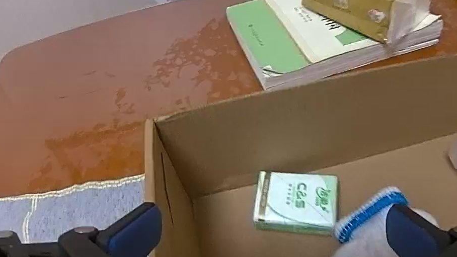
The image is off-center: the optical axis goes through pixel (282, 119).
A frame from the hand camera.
1. in camera coordinates (x right, y down, z forward), what is the position of the green-and-white tissue pack? use mm.
(13, 63, 283)
